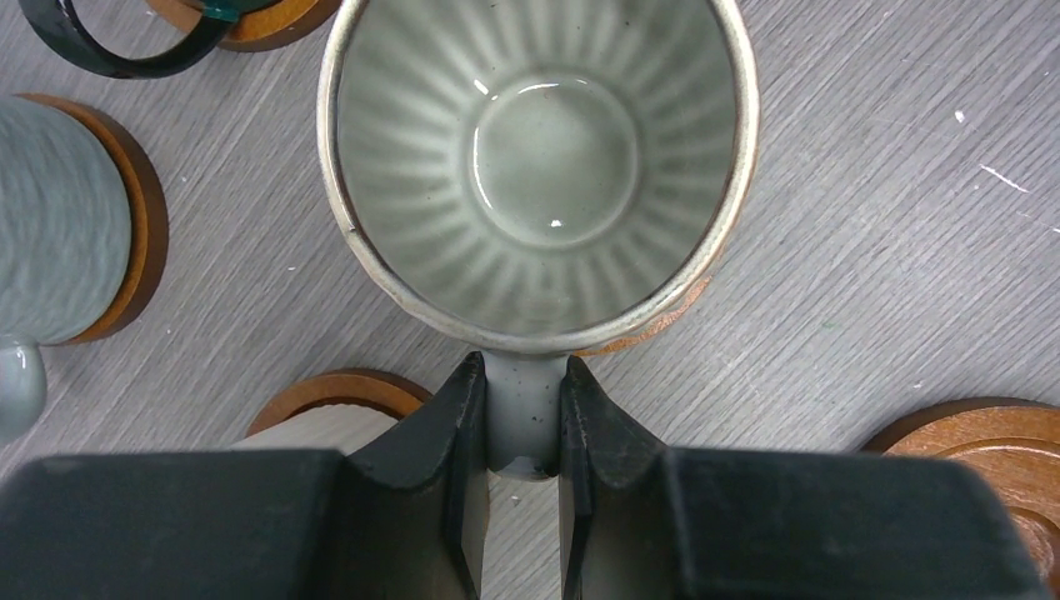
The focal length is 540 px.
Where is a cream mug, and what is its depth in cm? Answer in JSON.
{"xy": [539, 125], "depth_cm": 13.6}
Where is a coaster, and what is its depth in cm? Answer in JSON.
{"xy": [134, 165], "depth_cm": 22.5}
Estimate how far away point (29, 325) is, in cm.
20.1
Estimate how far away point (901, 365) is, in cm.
18.7
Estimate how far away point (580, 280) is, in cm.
12.8
